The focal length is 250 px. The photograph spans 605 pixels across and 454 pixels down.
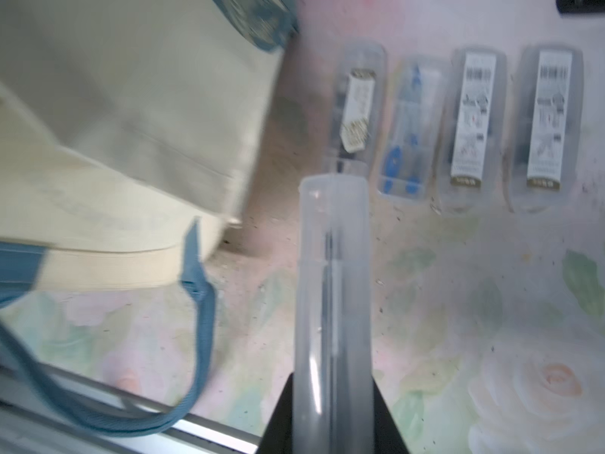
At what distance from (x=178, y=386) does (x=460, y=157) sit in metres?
0.327

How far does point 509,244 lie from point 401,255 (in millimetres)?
93

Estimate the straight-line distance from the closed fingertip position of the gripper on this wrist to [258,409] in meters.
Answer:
0.180

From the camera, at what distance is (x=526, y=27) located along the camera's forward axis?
229 mm

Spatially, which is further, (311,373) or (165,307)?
(165,307)

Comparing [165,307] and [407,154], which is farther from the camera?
[165,307]

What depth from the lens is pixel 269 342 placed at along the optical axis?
9.41 inches

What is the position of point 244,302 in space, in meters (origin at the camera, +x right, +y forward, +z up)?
(-0.055, 0.249, -0.068)

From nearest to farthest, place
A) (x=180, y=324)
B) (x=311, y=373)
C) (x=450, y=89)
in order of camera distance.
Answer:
(x=311, y=373) → (x=450, y=89) → (x=180, y=324)

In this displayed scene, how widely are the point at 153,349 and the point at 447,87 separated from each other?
37.0 centimetres

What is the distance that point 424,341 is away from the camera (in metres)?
0.212

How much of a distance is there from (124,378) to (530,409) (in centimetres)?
37.2

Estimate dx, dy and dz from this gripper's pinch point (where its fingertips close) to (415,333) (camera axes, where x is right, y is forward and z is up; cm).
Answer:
(9.2, 12.1, -3.4)

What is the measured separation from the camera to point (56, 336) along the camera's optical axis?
11.43 inches

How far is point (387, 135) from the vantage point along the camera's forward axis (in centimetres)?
22.8

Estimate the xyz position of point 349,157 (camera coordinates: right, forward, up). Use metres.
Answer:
(0.044, 0.231, 0.059)

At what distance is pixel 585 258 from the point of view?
194 mm

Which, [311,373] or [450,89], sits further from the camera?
[450,89]

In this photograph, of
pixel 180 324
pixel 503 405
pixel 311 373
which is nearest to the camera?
pixel 311 373

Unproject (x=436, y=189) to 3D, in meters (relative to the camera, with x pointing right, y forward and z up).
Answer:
(0.123, 0.225, 0.032)

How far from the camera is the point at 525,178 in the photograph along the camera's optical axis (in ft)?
0.649

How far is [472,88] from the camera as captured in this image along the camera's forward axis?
21.5cm

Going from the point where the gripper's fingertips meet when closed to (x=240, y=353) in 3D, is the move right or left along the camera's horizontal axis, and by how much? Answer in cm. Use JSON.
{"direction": "left", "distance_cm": 6.6}

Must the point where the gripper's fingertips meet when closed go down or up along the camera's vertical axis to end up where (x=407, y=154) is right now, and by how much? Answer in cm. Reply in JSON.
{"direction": "up", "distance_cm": 11.3}

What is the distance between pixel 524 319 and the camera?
0.198 m

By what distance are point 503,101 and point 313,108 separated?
0.176 m

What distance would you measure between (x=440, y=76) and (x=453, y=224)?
13.2cm
